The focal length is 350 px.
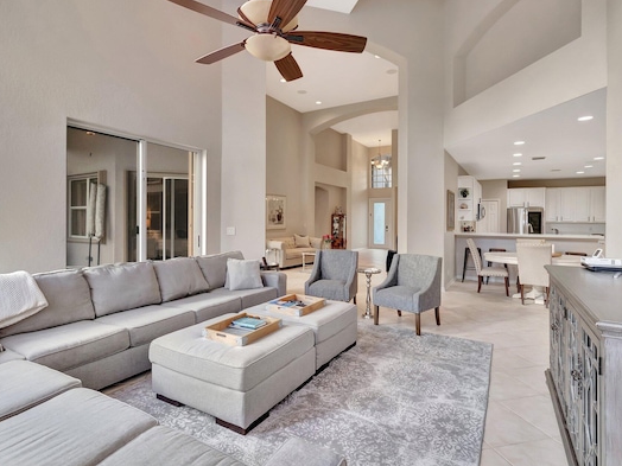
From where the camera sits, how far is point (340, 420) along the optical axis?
2225 millimetres

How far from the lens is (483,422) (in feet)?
7.28

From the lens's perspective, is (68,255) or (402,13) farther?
(402,13)

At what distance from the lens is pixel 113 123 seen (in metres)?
3.98

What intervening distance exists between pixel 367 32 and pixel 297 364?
17.8 feet

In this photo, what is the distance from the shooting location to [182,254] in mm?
5144

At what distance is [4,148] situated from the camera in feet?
10.3

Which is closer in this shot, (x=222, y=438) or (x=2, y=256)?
(x=222, y=438)

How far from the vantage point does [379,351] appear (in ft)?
11.1

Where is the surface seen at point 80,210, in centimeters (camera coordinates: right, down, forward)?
(-257, -25, 392)

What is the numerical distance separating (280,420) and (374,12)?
6.12 meters

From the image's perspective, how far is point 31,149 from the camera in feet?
10.9

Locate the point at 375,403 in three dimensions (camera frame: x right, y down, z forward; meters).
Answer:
(0.44, 1.17, 2.42)

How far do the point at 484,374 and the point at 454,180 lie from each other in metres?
4.81

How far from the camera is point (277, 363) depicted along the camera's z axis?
7.59 ft

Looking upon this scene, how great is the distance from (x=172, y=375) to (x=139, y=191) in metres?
2.94

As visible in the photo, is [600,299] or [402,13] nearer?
[600,299]

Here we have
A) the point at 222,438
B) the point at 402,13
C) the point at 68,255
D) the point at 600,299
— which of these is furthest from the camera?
the point at 402,13

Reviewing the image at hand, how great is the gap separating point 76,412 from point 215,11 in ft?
8.96

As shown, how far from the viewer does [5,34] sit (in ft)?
10.2

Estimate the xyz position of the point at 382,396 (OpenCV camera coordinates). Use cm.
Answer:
(51, 117, 252)

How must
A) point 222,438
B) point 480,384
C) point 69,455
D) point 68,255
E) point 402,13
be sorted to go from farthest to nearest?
1. point 402,13
2. point 68,255
3. point 480,384
4. point 222,438
5. point 69,455

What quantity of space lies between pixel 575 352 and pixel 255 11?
9.56 ft
